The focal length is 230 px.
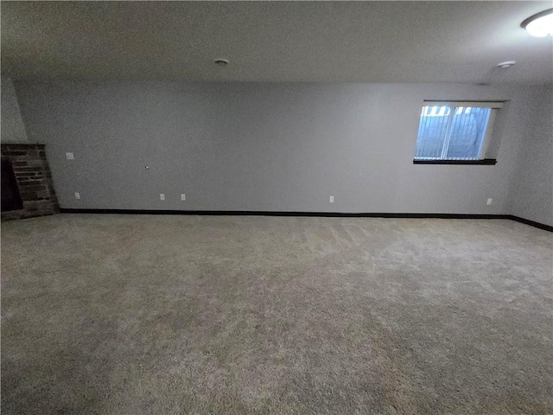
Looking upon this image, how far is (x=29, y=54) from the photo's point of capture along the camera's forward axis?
8.23 feet

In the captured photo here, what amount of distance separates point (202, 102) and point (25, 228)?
3.21 metres

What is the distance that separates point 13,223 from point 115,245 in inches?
84.9

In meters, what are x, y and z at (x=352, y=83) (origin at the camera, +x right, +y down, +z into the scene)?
(1.18, -1.91, 3.60)

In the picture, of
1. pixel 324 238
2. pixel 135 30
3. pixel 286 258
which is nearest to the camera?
pixel 135 30

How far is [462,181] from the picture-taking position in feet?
13.0

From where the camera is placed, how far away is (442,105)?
3.71 metres

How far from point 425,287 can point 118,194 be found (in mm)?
4691

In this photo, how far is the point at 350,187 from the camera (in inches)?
159

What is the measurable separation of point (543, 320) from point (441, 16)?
236 cm

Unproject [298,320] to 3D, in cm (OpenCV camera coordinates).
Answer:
(16, 84, 174)

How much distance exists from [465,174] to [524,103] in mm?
1315

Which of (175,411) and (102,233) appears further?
(102,233)

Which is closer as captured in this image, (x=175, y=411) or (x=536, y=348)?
(x=175, y=411)

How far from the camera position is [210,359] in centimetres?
142

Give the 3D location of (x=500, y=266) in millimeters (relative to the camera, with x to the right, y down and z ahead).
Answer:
(2434, 643, 2533)

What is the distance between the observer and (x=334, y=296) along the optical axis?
6.64 ft

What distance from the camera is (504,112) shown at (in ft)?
12.3

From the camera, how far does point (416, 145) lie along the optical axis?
155 inches

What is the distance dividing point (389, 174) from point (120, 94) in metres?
4.55

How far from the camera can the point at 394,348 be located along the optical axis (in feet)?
4.94

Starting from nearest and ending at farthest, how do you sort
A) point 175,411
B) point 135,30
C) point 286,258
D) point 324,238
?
point 175,411, point 135,30, point 286,258, point 324,238

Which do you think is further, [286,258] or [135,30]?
[286,258]
